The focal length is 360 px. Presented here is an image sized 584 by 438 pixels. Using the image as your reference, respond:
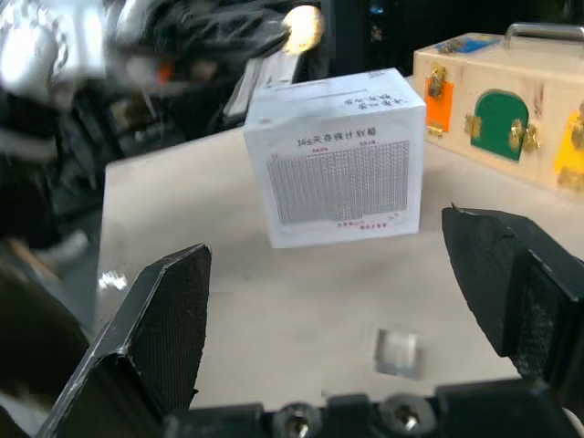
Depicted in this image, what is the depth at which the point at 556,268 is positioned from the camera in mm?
62

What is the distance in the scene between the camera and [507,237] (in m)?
0.07

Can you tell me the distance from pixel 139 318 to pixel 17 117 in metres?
0.27

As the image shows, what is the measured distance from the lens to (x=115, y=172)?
22.62 inches

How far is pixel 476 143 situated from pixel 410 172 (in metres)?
0.19

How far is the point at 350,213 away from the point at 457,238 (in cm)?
27.6

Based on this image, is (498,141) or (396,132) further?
(498,141)

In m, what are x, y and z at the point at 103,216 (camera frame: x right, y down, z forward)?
(-0.247, -0.002, 0.478)

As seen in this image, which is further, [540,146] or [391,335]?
[540,146]

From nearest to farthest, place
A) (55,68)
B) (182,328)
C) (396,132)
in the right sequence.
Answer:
(182,328) < (55,68) < (396,132)

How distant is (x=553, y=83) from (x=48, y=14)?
0.45 metres

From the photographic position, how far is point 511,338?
2.84 inches

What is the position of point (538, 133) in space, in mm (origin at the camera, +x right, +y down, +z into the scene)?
(273, -93, 391)

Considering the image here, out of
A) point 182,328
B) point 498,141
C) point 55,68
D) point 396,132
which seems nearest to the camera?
point 182,328

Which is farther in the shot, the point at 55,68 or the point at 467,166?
the point at 467,166

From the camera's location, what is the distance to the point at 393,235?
1.349 ft

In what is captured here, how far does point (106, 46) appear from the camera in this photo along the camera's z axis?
0.758 feet

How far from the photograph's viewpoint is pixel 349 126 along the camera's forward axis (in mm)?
324

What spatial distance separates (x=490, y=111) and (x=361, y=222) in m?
0.22

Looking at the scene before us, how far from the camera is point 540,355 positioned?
0.212 feet

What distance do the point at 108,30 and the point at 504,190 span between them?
44.6 cm

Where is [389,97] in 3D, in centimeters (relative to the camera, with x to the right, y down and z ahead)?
(9.3, -11.2, 33.3)

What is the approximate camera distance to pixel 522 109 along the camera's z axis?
397mm
